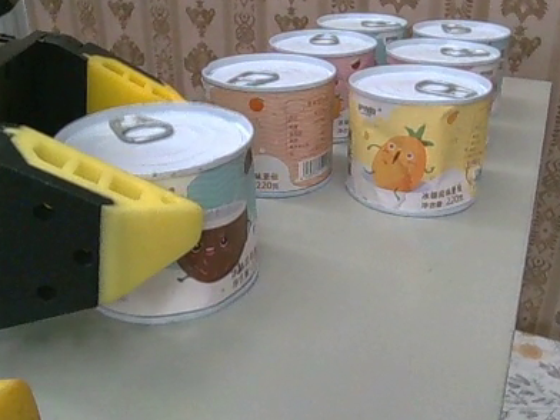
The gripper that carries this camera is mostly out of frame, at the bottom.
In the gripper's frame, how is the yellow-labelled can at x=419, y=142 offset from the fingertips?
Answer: It's 54 millimetres to the right, 22 millimetres down and 187 millimetres forward.
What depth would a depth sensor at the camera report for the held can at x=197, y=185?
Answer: The held can at x=197, y=185 sits about 192 millimetres away.
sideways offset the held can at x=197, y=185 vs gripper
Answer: I'd say 38 millimetres to the left.
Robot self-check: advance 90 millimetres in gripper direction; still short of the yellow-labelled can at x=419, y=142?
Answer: Yes
